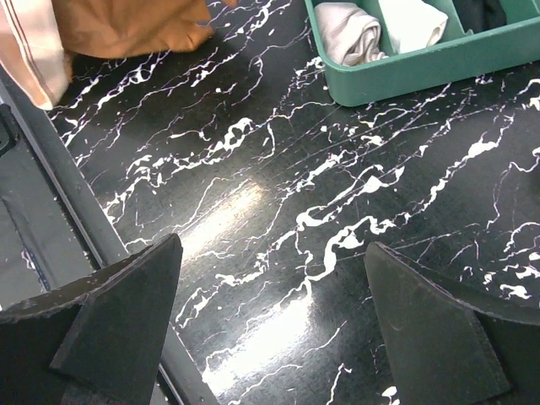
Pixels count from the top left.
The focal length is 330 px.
Q1. How far should the hand move laterally to line up with the underwear seen at (126, 25)? No need to be exact.
A1. left by 15cm

Q2. By how much should the gripper move forward to bring its tips level with the underwear seen at (126, 25)? No need to be exact.
A2. 28cm

